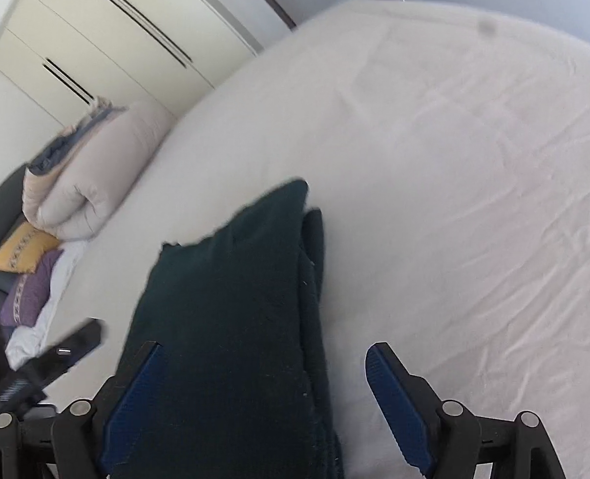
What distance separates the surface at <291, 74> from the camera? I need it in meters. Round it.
0.66 m.
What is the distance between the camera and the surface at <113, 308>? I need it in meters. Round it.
0.49 m.
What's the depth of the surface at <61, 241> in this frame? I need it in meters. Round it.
1.19 m.
